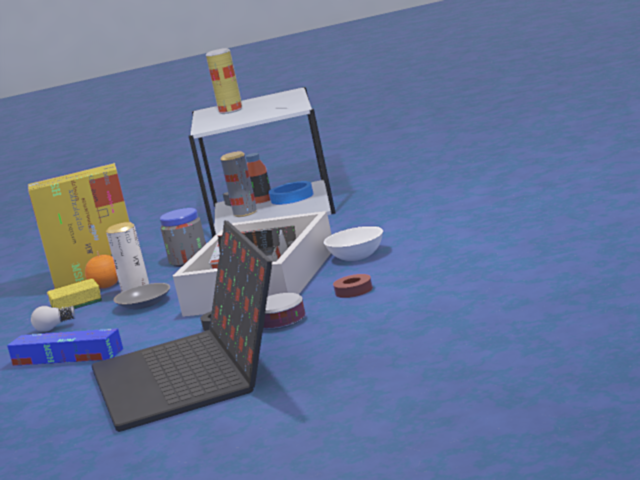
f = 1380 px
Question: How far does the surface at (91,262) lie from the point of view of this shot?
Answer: 8.7 feet

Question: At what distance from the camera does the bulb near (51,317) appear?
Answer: 8.1 feet

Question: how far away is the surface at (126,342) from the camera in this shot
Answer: 7.6 feet

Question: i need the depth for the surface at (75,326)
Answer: 8.1 feet

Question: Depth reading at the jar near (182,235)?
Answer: 8.8 feet

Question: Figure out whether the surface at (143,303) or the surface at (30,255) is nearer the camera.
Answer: the surface at (143,303)

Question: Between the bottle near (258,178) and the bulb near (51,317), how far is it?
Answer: 2.4 feet

